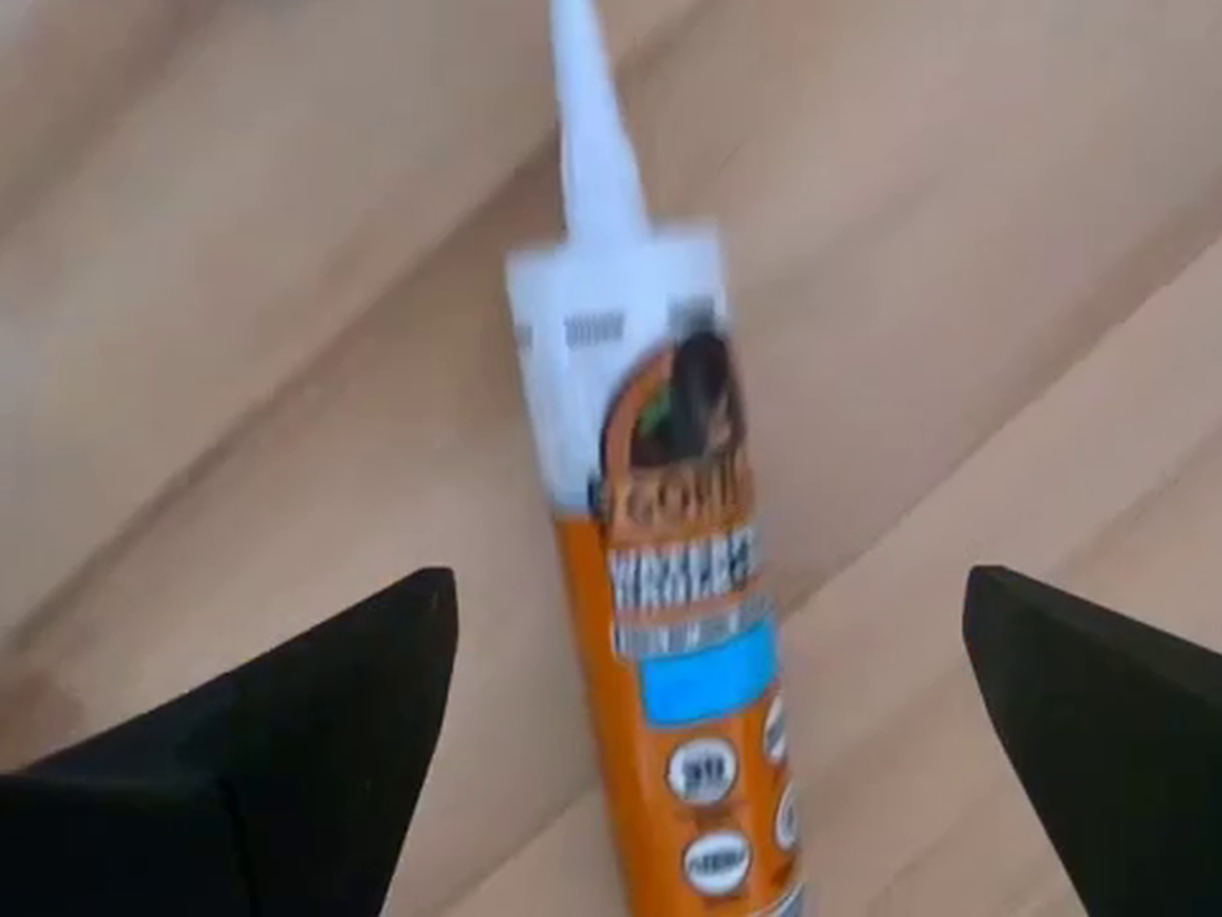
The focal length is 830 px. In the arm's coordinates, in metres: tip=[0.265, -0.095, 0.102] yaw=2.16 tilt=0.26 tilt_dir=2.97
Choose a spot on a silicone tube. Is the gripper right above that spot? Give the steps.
Silicone tube: at (632, 393)
Where the gripper would land: (636, 510)
Error right in the image ≈ -0.001 m
Error up in the image ≈ 0.024 m
Image right, in the arm's axes = (cos(yaw), sin(yaw)) = (cos(2.16), sin(2.16)) = (-0.556, 0.831)
Image up, in the arm's axes = (-sin(yaw), cos(yaw)) = (-0.831, -0.556)
Move = error right * image right + error up * image up = -0.001 * (-0.556, 0.831) + 0.024 * (-0.831, -0.556) = (-0.019, -0.014) m
New position = tip + move = (0.265, -0.095) + (-0.019, -0.014) = (0.246, -0.109) m
Length of the move = sqrt((-0.019)^2 + (-0.014)^2) = 0.024 m
Lined up (within 0.02 m)? 0.024 >= 0.02, so no
